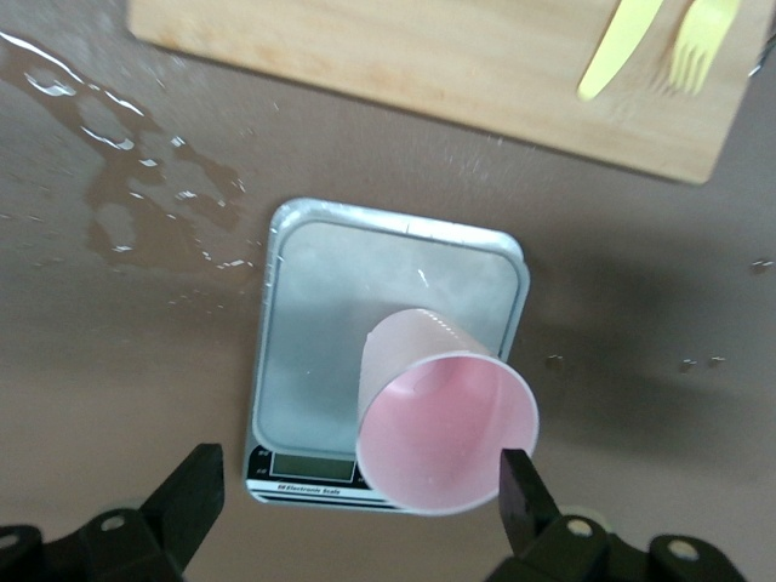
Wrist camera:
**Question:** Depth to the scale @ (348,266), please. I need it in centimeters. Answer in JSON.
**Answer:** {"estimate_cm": 25.1}

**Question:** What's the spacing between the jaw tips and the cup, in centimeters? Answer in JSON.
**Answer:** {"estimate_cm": 10.6}

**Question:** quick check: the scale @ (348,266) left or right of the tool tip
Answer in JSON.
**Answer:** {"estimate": "left"}

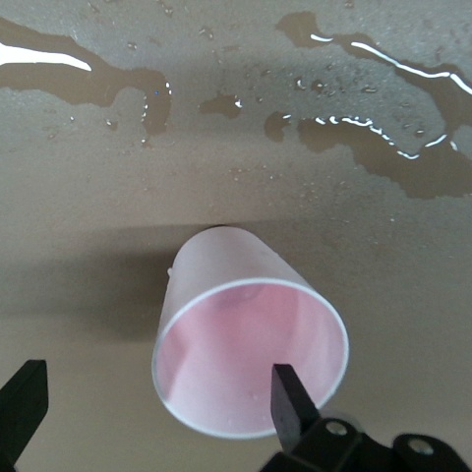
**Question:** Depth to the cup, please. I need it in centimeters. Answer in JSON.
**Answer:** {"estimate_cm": 19.8}

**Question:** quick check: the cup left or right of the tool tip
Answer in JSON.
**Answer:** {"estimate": "right"}

